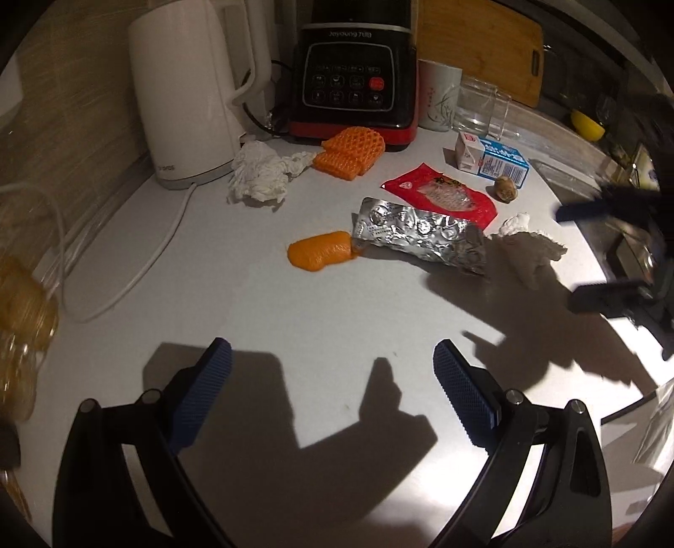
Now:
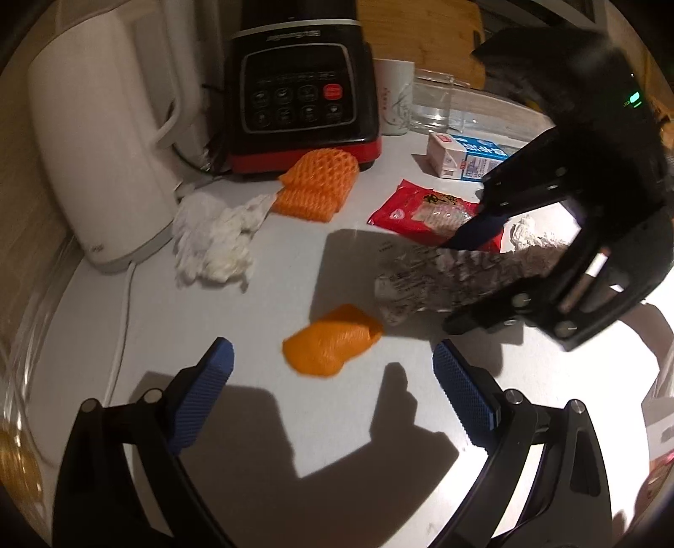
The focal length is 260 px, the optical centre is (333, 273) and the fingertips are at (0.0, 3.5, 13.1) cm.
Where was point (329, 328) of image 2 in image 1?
[322, 240]
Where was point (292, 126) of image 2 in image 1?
[340, 106]
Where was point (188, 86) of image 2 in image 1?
[262, 63]
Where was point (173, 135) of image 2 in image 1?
[246, 97]
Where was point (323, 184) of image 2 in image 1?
[352, 152]
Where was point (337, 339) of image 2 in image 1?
[326, 248]
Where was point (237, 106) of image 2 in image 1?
[300, 83]
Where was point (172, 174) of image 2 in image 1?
[240, 126]
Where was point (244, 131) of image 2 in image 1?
[303, 103]
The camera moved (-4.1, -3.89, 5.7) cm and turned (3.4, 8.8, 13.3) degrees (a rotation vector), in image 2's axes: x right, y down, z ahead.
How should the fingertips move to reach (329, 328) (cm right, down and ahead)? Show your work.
Same point in image 1: (322, 240)
Lens distortion: small
With the camera's turn undone = (322, 240) rotated by (-3.4, -8.8, -13.3) degrees = (276, 263)
Shift in y = 263 - 328 = -65 px
Pixels from centre = 263 - 273 = -10 px
Depth = (focal length * move down - pixels from centre * move ahead) / shift = (260 * (-3.89) - (-10) * 5.7) / (-65) = (-1011.4 - (-57)) / (-65) = -954.4 / (-65) = 14.7 cm
Right of the camera = (x - centre x) * depth / focal length = (329 - 333) * 14.7 / 260 = -0.2 cm
Down from the camera = (y - centre y) * depth / focal length = (328 - 273) * 14.7 / 260 = 3.1 cm
Offset = (right, down, depth) - fingertips = (-0.2, 3.1, 14.7) - (0.0, 3.5, 13.1) = (-0.2, -0.4, 1.6) cm
Between the fingers? no
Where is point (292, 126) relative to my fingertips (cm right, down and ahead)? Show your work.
Same point in image 1: (340, 106)
Lens distortion: noticeable, but triangulation still works here
With the camera's turn undone = (340, 106) rotated by (-3.4, -8.8, -13.3) degrees = (264, 131)
Shift in x = 264 - 292 = -28 px
Pixels from centre = 264 - 333 = -69 px
Depth = (focal length * move right - pixels from centre * move ahead) / shift = (260 * (-4.1) - (-69) * 5.7) / (-28) = (-1066 - (-393.3)) / (-28) = -672.7 / (-28) = 24.0 cm
Right of the camera ≈ -4.3 cm
Down from the camera ≈ -15.5 cm
Offset = (right, down, depth) - fingertips = (-4.3, -15.5, 24.0) - (0.0, 3.5, 13.1) = (-4.3, -19.0, 10.9) cm
Between the fingers? no
